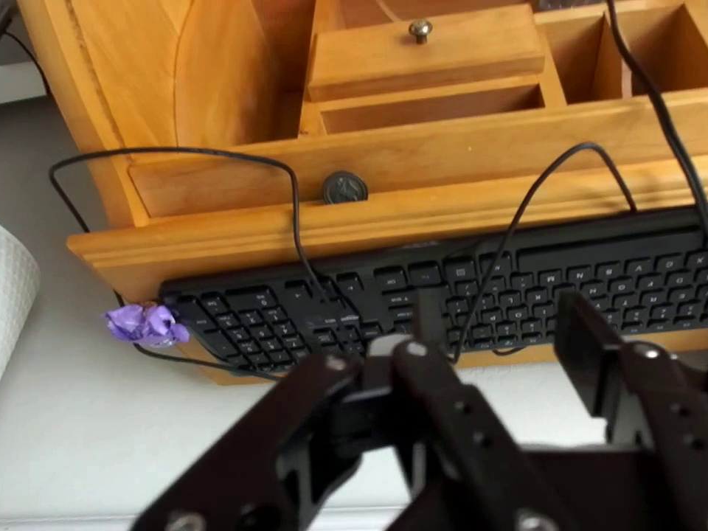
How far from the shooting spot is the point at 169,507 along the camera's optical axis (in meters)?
0.08

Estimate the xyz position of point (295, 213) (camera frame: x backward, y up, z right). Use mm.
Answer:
(-357, 34, -38)

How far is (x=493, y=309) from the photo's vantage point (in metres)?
0.39

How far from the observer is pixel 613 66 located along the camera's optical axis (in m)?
0.48

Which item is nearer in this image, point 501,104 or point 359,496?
point 501,104

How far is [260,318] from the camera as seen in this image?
1.347 feet

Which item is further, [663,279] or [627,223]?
[663,279]

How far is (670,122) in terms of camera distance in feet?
1.01

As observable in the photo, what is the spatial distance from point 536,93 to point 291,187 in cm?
23.6

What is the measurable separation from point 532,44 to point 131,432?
0.55 metres

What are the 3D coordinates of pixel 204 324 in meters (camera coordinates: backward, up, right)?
(-0.420, -0.044, -0.112)

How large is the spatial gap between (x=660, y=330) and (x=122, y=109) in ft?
1.41

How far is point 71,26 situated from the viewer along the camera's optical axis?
1.161ft

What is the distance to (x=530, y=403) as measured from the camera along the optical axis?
0.53m

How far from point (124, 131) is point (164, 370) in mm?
315

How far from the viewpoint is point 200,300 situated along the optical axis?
403 mm

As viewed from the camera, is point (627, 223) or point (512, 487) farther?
point (627, 223)

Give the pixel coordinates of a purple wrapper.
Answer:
(147, 324)
